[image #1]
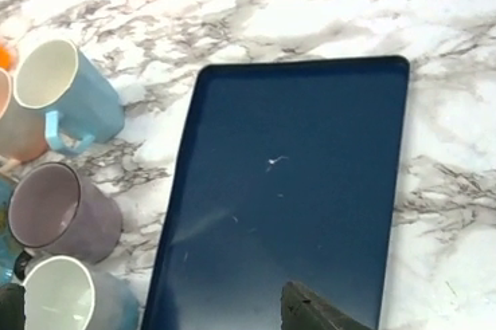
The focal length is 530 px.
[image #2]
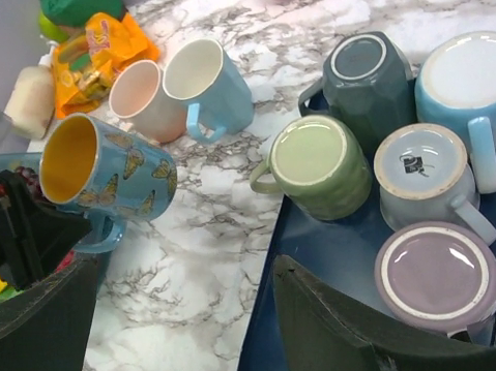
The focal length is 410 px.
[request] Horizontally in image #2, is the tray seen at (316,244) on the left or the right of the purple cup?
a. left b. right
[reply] a
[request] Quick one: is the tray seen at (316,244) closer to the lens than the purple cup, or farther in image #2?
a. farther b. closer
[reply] a
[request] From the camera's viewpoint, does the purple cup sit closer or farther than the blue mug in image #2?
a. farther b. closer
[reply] b
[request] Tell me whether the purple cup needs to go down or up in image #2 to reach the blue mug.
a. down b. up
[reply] b
